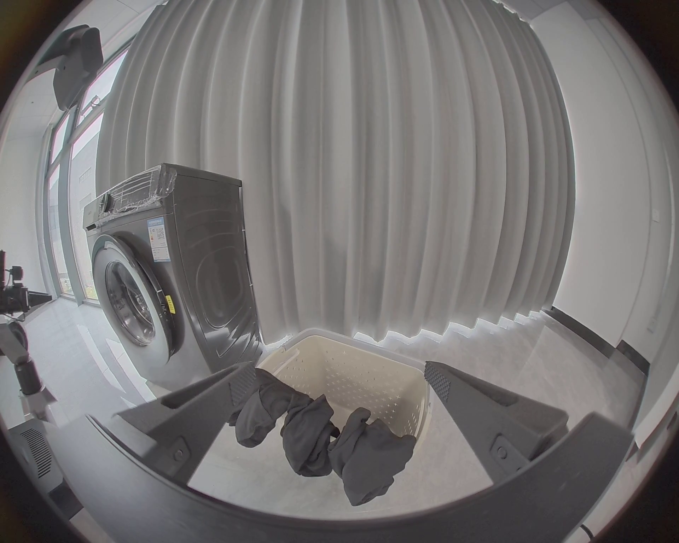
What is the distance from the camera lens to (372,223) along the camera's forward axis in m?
0.804

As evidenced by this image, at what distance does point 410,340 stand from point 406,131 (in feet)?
3.511

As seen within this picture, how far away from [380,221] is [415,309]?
0.494 meters

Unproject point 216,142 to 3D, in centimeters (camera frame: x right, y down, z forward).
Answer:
(-56.5, -58.8, 63.5)

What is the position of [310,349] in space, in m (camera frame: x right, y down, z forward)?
(-0.091, 0.243, 0.542)

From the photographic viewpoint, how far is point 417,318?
3.098 feet

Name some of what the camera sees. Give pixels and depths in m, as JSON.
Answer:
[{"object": "laundry basket", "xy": [367, 381], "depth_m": 0.505}, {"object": "curtain", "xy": [397, 177], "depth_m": 0.702}]

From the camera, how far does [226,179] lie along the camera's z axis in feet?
1.845

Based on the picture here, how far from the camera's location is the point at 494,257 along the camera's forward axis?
832mm

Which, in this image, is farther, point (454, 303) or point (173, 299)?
point (454, 303)

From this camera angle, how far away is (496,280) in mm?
924

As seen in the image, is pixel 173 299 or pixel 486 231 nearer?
pixel 173 299

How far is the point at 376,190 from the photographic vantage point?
75.5 cm

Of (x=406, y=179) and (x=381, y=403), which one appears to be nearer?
(x=381, y=403)

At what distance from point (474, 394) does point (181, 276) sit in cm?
56.7

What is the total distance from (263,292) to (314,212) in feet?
1.460

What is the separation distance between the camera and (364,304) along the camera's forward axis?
93.6 centimetres

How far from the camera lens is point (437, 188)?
723 millimetres
